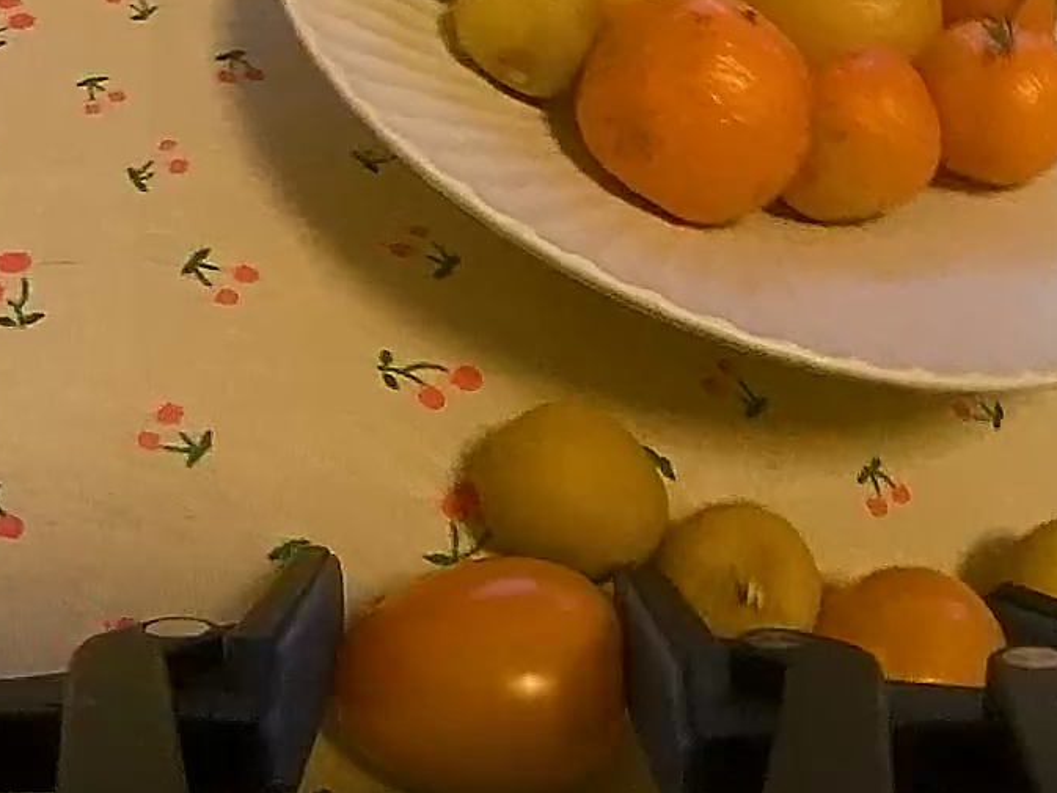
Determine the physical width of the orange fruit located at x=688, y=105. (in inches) 1.6 in
